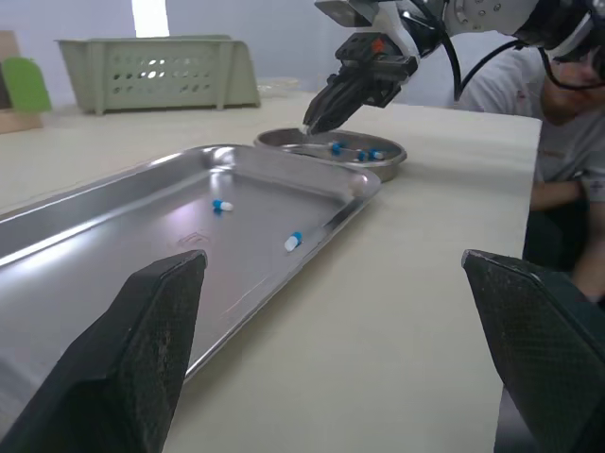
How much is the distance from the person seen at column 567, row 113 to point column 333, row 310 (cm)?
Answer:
Estimated: 96.1 cm.
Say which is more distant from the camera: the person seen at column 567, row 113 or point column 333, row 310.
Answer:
The person seen at column 567, row 113, I'd say.
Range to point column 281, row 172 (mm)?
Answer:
Somewhere near 373 mm.
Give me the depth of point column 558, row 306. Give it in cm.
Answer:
6.7 cm from the camera.
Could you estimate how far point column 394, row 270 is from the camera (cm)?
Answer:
Close to 24.2 cm.
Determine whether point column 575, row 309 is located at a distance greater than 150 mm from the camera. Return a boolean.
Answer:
False
